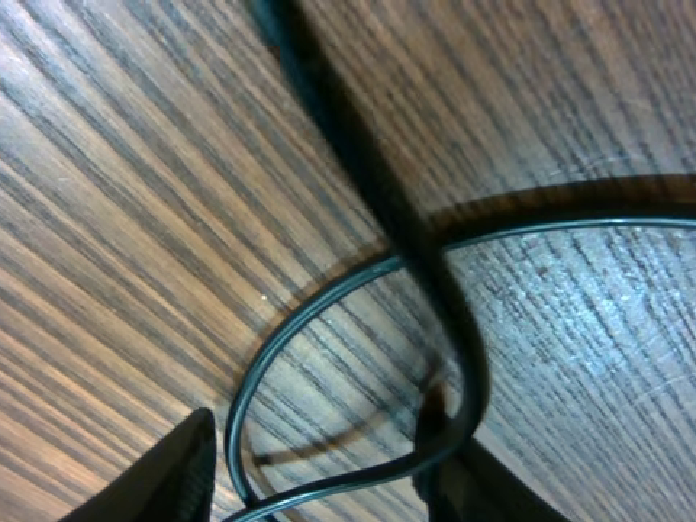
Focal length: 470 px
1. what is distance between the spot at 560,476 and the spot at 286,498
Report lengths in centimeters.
Approximately 6.2cm.
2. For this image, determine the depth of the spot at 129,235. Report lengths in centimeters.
The depth is 7.6cm.
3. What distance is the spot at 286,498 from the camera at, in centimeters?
The camera is 11.1cm from the spot at 286,498.
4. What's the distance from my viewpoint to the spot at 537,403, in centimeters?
Maybe 9.1cm.
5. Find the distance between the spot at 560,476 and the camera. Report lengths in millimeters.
Roughly 102mm.
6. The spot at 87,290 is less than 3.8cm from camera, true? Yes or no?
No.
